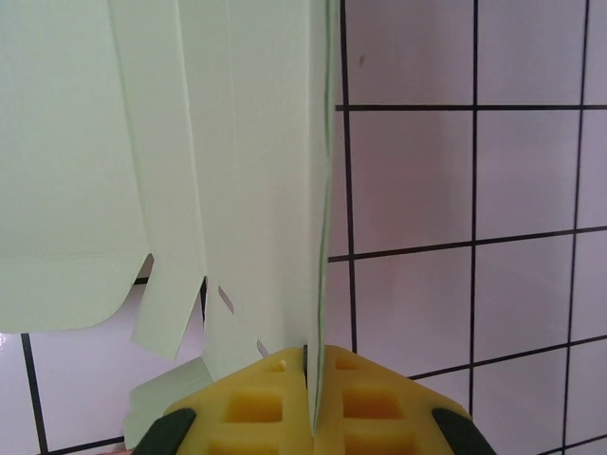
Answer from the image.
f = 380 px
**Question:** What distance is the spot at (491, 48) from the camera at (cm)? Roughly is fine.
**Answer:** 27 cm

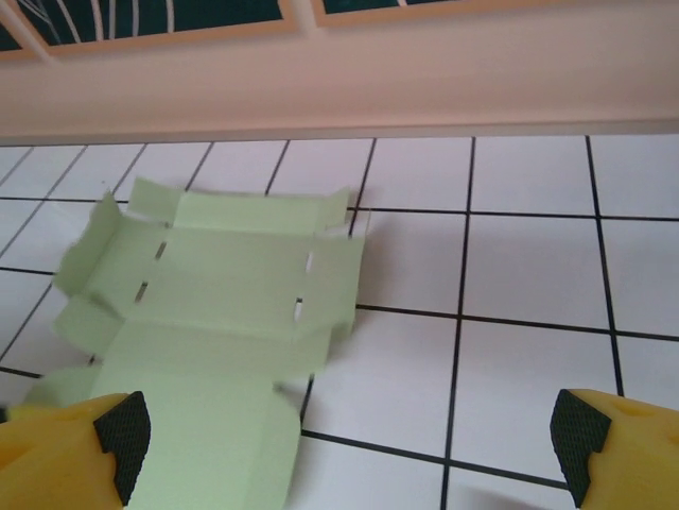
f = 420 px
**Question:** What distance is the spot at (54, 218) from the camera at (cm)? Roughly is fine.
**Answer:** 48 cm

